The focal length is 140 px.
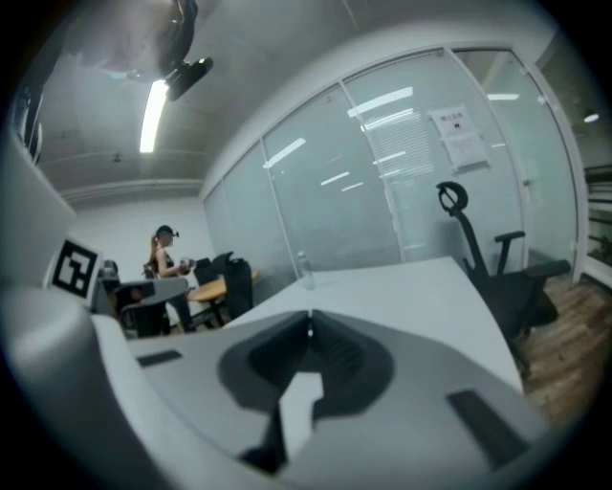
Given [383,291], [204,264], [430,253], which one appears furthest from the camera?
[204,264]

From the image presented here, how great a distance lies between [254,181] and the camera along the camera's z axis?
5.579ft

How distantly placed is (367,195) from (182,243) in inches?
137.25

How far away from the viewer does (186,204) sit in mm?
2634

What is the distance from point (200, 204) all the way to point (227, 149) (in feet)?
5.427

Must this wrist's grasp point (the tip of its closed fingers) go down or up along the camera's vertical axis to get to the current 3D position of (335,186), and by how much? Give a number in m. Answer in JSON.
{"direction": "up", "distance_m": 0.530}

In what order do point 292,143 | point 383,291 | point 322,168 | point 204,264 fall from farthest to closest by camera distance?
point 204,264, point 292,143, point 322,168, point 383,291

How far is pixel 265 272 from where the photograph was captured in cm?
193.9

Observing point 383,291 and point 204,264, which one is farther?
point 204,264

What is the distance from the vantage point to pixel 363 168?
102.1 centimetres

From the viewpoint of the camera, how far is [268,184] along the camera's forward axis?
158.3 centimetres

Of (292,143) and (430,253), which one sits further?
(292,143)

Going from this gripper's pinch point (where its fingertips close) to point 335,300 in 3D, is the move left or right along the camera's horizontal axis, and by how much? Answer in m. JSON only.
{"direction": "right", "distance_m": 0.118}

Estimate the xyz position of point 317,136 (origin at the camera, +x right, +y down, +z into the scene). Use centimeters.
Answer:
(6.9, -97.4, 115.2)

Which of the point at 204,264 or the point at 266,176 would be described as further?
the point at 204,264

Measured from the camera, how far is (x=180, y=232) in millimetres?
2458

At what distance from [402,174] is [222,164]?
8.717ft

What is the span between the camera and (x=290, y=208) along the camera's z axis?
147.6 centimetres

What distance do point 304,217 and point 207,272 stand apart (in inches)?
100.47

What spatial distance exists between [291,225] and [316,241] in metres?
0.336

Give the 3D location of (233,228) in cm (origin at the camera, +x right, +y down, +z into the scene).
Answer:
(-125.9, -22.1, 218.8)

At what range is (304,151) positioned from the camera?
1.257m

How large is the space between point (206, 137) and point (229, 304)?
3.008 meters

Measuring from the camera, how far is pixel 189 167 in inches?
98.09

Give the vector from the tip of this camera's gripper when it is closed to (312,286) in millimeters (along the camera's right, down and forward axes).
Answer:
(18, 210, 709)

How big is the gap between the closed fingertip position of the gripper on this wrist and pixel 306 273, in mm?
719

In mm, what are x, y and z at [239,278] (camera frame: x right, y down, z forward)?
(-499, 256, 934)
